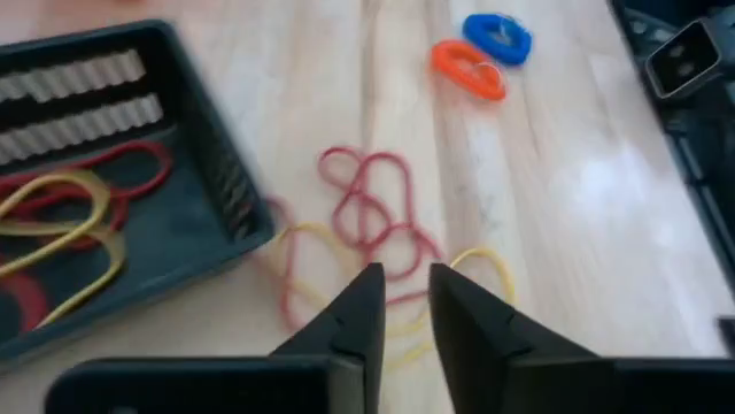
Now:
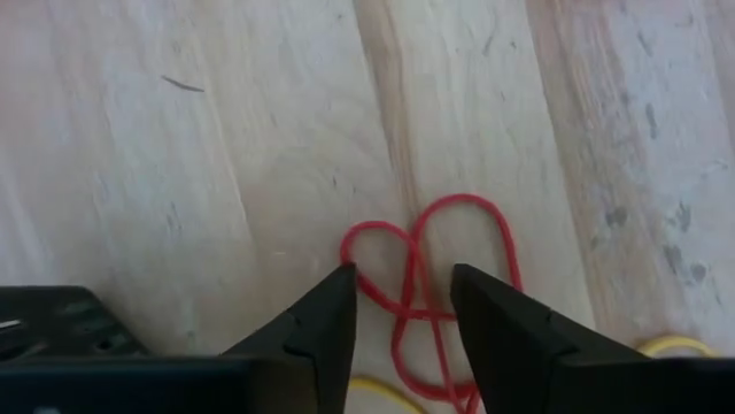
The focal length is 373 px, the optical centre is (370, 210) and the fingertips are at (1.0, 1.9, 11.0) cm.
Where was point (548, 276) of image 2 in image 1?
[425, 205]
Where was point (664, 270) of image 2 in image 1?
[479, 220]
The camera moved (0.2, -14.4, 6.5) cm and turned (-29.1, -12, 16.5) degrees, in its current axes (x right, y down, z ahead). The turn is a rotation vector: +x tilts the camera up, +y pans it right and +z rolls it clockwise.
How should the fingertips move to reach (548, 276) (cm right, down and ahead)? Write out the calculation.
Same point in image 1: (425, 205)
Lens distortion: small
With the camera's turn undone = (425, 205) rotated by (29.1, 12, -16.5) degrees = (490, -43)
Disparity in y = -43 - 276 = -319 px
Pixels from centre = -43 - 210 = -253 px
Depth = (focal length × move down - pixels from centre × move ahead) / disparity = (373 × (-14.4) - (-253) × 6.5) / (-319) = (-5371.2 - (-1644.5)) / (-319) = -3726.7 / (-319) = 11.7 cm
Right of the camera = (x - centre x) × depth / focal length = (548 - 370) × 11.7 / 373 = 5.6 cm
Down from the camera = (y - centre y) × depth / focal length = (276 - 210) × 11.7 / 373 = 2.1 cm
Offset = (right, down, depth) - fingertips = (5.6, 2.1, 11.7) - (1.0, 1.9, 11.0) = (4.6, 0.2, 0.7) cm
If I closed now, would that point be between the fingertips? maybe
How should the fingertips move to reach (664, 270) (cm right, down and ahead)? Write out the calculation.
Same point in image 1: (479, 220)
Lens distortion: small
With the camera's turn undone = (479, 220) rotated by (29.1, 12, -16.5) degrees = (563, -49)
Disparity in y = -49 - 270 = -319 px
Pixels from centre = -49 - 210 = -259 px
Depth = (focal length × move down - pixels from centre × move ahead) / disparity = (373 × (-14.4) - (-259) × 6.5) / (-319) = (-5371.2 - (-1683.5)) / (-319) = -3687.7 / (-319) = 11.6 cm
Right of the camera ≈ 9.3 cm
Down from the camera ≈ 1.9 cm
Offset = (right, down, depth) - fingertips = (9.3, 1.9, 11.6) - (1.0, 1.9, 11.0) = (8.3, 0.0, 0.6) cm
If I closed now, would that point be between the fingertips? no
